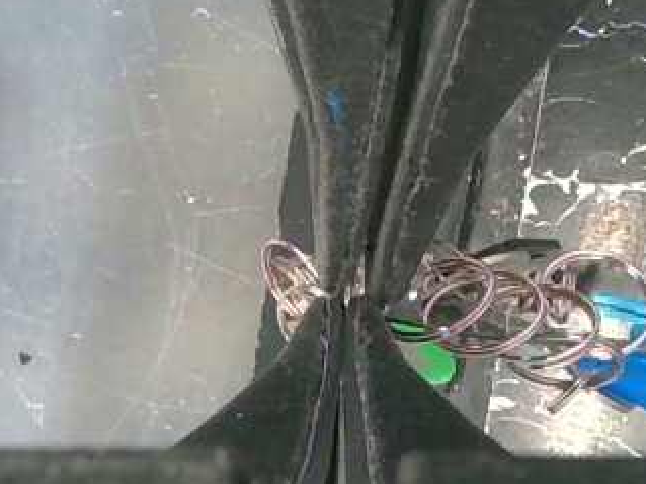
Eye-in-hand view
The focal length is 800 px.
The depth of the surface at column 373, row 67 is 103 mm.
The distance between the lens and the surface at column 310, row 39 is 100 mm.
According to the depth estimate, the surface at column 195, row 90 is 532 mm from the camera.
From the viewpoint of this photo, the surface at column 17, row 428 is 613 mm away.
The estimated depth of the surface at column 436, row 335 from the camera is 151 mm.
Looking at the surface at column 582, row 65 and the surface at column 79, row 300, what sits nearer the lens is the surface at column 582, row 65.
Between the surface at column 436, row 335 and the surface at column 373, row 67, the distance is 65 mm.
